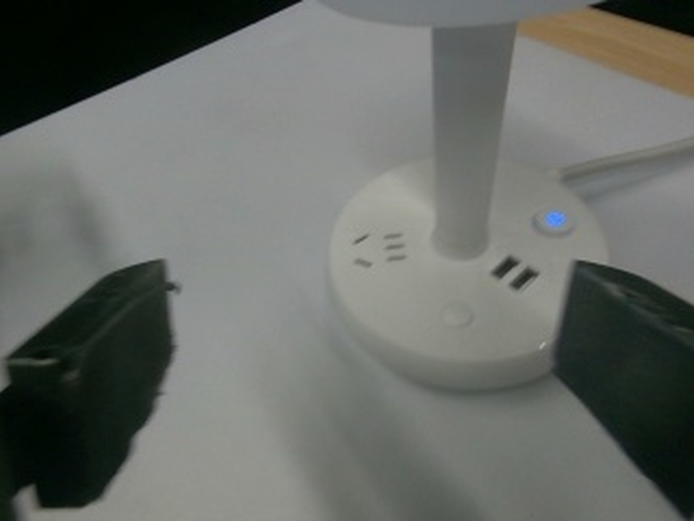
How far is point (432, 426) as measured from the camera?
18.7 centimetres

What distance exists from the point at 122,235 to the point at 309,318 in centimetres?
13.5

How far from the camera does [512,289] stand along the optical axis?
187mm

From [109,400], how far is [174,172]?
0.270 meters

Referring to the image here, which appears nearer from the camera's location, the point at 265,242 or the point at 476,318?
the point at 476,318

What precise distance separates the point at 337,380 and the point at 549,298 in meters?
0.091

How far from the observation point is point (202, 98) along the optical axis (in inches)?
14.30

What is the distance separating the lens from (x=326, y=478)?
0.587ft

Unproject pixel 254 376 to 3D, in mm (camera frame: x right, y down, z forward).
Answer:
(-42, 52, 209)

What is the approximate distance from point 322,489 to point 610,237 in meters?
0.176

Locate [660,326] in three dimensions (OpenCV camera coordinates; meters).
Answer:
(0.046, 0.010, 0.073)

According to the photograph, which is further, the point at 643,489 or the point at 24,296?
the point at 24,296

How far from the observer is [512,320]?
0.179 metres

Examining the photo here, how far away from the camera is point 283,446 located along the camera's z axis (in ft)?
0.618

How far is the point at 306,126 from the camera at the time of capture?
0.322 m

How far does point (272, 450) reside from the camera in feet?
0.615

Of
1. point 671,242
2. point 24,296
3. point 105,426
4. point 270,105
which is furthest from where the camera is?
point 270,105
